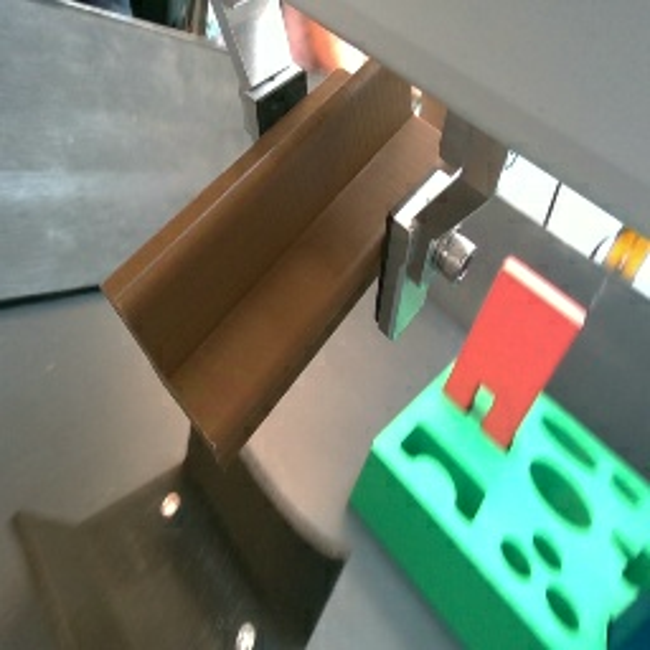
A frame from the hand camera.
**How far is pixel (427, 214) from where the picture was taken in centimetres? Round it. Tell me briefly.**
Approximately 12 centimeters.

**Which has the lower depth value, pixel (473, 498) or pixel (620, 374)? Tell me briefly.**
Pixel (473, 498) is nearer the lens.

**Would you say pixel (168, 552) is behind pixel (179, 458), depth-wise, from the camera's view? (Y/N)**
N

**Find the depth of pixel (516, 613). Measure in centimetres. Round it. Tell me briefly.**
Roughly 23 centimeters from the viewpoint.

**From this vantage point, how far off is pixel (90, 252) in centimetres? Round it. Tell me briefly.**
Its depth is about 35 centimeters.

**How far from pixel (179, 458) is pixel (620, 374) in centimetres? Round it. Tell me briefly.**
Somewhere around 49 centimeters.

